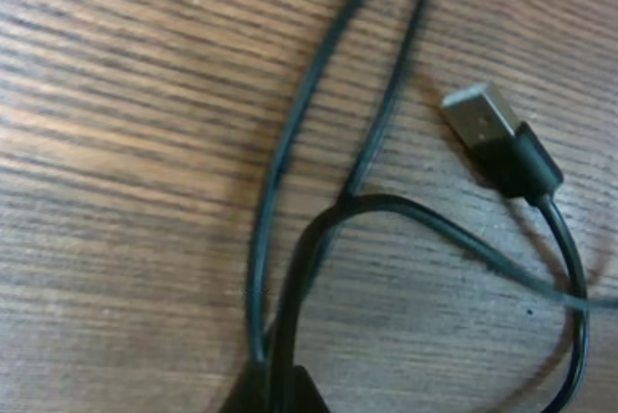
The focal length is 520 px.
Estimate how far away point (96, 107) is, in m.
0.097
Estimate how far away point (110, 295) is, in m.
0.106
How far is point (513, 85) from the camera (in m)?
0.119
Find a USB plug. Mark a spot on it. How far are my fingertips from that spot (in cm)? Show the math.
Where the fingertips would meet: at (277, 390), depth ~ 9.5 cm
USB plug: at (510, 157), depth ~ 11.5 cm
Forward = object depth - fingertip depth = 11.5 - 9.5 = 2.0 cm
Right of the fingertips ~ 5.2 cm
Down from the fingertips ~ -4.5 cm
Straight-line distance = sqrt(forward**2 + right**2 + down**2) = sqrt(2.0**2 + 5.2**2 + (-4.5)**2) = 7.2 cm
